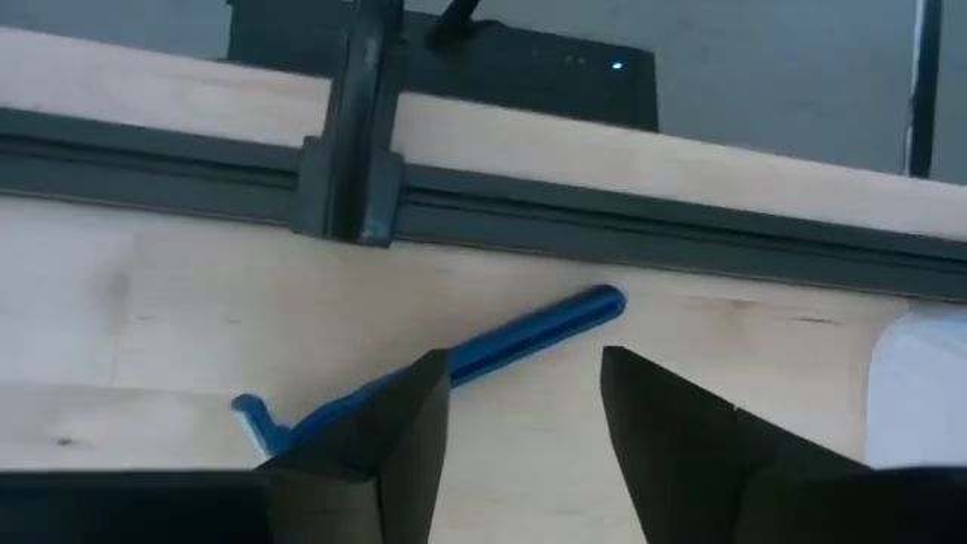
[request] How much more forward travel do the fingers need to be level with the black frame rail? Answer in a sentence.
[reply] The remaining forward travel before the fingers are even with the black frame rail is 2.7 cm.
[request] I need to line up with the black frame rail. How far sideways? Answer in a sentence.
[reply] The lateral move that lines the hand up with the black frame rail is 4.7 cm to the left.
